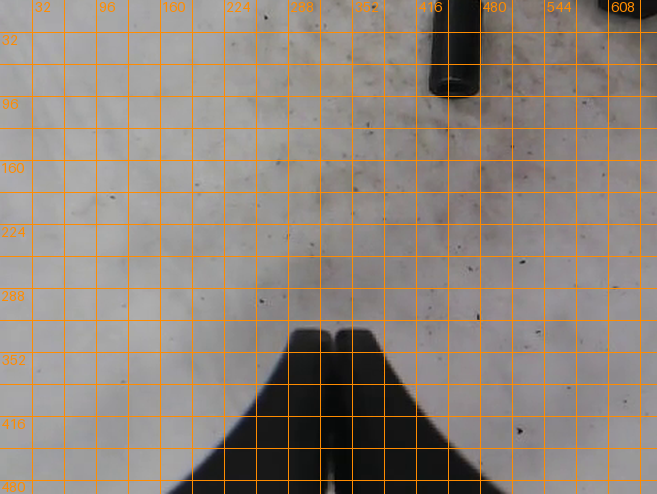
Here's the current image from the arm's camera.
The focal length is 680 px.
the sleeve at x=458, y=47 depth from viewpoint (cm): 24
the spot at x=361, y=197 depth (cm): 24
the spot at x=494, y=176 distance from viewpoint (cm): 25
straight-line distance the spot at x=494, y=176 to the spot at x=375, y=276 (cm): 6
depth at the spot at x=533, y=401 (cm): 24
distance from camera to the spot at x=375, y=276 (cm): 24
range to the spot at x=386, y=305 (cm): 24
